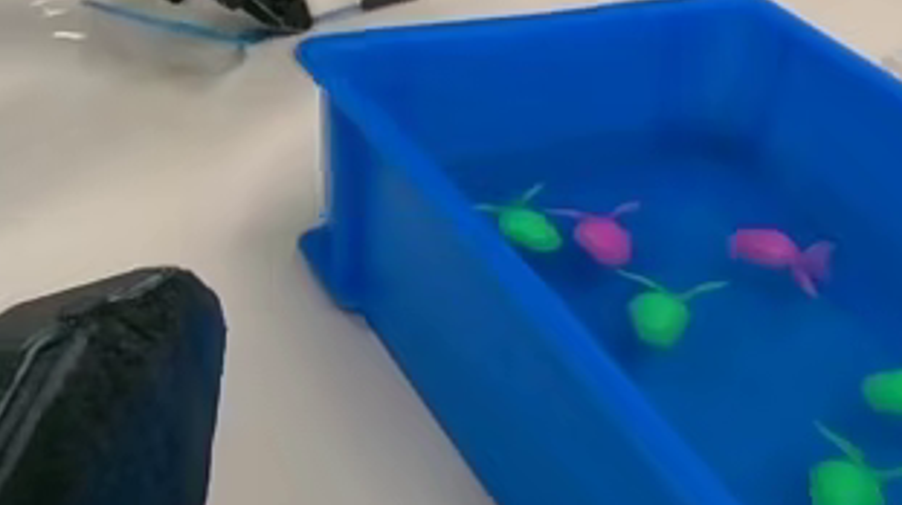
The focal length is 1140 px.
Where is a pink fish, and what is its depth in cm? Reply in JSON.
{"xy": [761, 248], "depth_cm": 40.8}
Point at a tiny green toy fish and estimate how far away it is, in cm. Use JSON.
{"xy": [894, 393], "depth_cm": 34.3}
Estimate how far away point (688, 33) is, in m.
0.405
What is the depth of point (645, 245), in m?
0.402
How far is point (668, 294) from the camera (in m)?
0.385
